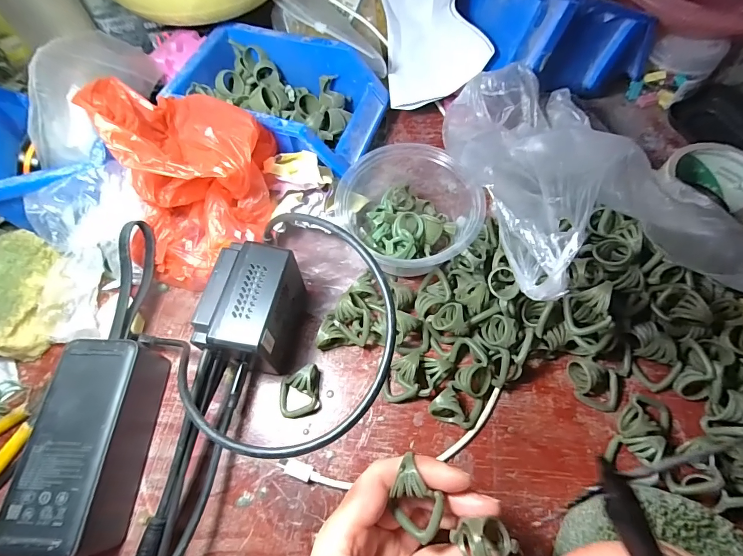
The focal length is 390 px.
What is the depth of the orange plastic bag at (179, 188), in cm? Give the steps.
Endpoints: (98, 79), (201, 290)
Physical span ≈ 18.5 cm
Apparent span = √((201 - 98)² + (290 - 79)²) = 235 px
Distance = focal length × physical span / apparent span = 390 × 18.5 / 235 = 30.7 cm
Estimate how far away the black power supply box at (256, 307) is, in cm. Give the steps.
Endpoints: (273, 245), (234, 352)
Physical span ≈ 8.5 cm
Apparent span = √((273 - 234)² + (352 - 245)²) = 114 px
Distance = focal length × physical span / apparent span = 390 × 8.5 / 114 = 29.1 cm
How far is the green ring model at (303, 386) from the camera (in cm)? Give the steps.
Endpoints: (305, 365), (305, 416)
Physical span ≈ 3.8 cm
Apparent span = 416 - 365 = 51 px
Distance = focal length × physical span / apparent span = 390 × 3.8 / 51 = 29.1 cm
